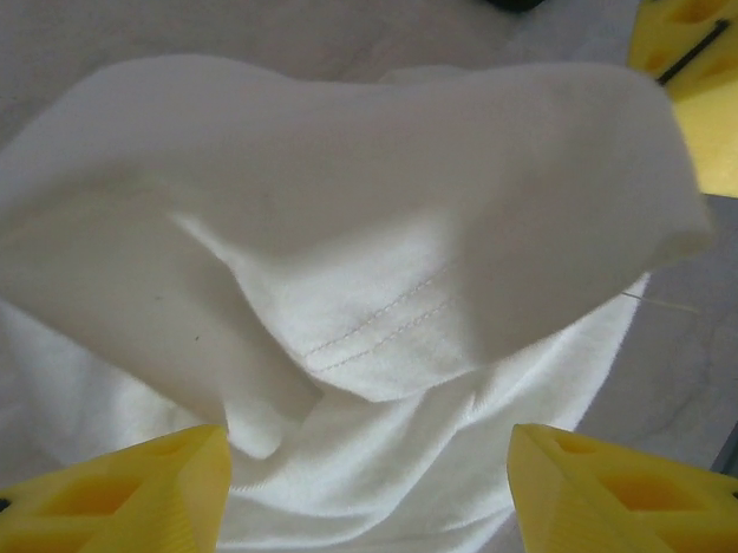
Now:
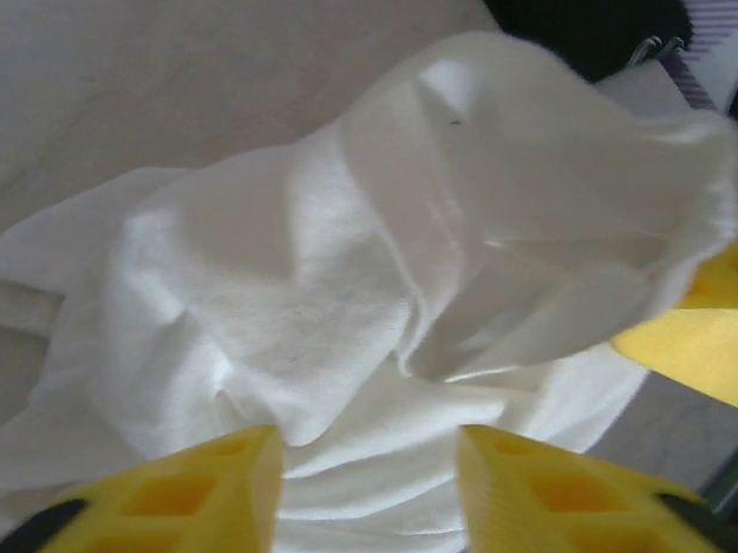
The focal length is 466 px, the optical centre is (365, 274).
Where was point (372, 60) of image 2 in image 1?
[303, 22]
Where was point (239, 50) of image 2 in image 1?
[157, 37]
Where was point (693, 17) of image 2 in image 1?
out of view
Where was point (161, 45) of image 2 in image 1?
[70, 47]
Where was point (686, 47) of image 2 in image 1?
out of view
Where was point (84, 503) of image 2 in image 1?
on the gripper
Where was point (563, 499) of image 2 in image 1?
on the gripper
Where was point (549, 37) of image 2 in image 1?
out of view
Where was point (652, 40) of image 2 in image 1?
out of view
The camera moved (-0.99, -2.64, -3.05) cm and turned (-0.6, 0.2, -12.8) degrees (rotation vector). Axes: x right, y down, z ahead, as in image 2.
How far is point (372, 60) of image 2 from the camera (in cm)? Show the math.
Same point in image 1: (303, 22)
Lens distortion: small
With the camera's turn undone = (303, 22) rotated by (0.6, -0.2, 12.8) degrees = (359, 8)
Disparity in y = 8 - 60 = -52 px
Pixels from centre = 8 - 274 = -266 px
Depth = (focal length * move down - pixels from centre * move ahead) / disparity = (466 * (-2.64) - (-266) * (-3.05)) / (-52) = (-1230.24 - 811.3) / (-52) = -2041.54 / (-52) = 39.3 cm
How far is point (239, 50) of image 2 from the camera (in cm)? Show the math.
Same point in image 1: (157, 37)
Lens distortion: small
With the camera's turn undone = (157, 37) rotated by (0.6, -0.2, 12.8) degrees = (213, -10)
Disparity in y = -10 - 50 = -60 px
Pixels from centre = -10 - 274 = -284 px
Depth = (focal length * move down - pixels from centre * move ahead) / disparity = (466 * (-2.64) - (-284) * (-3.05)) / (-60) = (-1230.24 - 866.2) / (-60) = -2096.44 / (-60) = 34.9 cm
